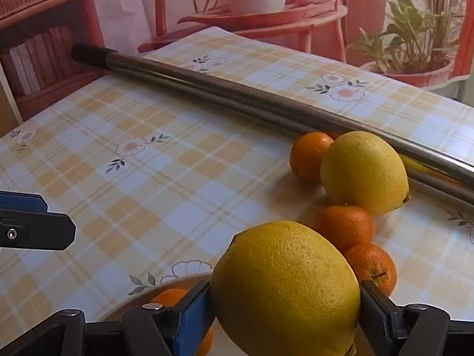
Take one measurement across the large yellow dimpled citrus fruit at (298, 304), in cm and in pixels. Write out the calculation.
Physical size: about 5.1 cm
Opposite edges: (224, 254), (353, 341)
Size in the image = sqrt((353 - 224)^2 + (341 - 254)^2) = 156 px
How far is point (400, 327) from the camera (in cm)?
9.2
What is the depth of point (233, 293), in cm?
11.7
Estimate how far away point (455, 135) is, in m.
0.34
